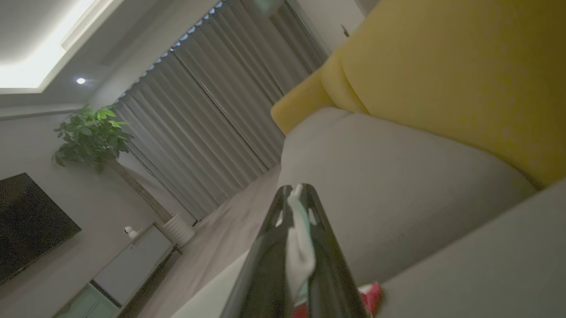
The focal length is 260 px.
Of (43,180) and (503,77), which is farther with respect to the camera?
(43,180)

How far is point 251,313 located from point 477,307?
24.8cm

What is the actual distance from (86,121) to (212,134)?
1.420m

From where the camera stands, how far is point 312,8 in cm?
245.9

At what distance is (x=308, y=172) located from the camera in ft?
3.116

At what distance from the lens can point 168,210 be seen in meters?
3.423

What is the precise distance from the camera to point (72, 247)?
223.6cm

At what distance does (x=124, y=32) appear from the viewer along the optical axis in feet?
10.014

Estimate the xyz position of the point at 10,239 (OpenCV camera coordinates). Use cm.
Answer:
(-203.1, 59.6, 187.8)

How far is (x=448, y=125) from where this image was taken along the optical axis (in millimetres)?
584

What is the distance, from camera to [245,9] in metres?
3.273

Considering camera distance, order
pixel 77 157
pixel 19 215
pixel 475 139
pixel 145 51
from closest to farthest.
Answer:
pixel 475 139 → pixel 19 215 → pixel 77 157 → pixel 145 51

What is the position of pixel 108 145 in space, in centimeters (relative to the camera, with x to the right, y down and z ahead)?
(-200.1, -15.3, 302.9)

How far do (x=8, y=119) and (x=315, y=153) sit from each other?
3202 mm

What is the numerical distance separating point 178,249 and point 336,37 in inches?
110.95

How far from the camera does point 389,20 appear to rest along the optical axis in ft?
1.983

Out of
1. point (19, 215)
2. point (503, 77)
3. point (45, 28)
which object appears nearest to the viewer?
point (503, 77)

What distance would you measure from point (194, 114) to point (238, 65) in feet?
2.947

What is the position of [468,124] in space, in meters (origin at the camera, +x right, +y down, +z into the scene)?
(0.367, -0.070, 0.497)

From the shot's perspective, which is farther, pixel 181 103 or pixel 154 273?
pixel 181 103

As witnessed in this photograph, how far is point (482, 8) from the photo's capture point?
1.071 feet

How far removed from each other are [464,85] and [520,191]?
0.645 feet

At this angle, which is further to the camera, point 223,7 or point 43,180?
point 223,7
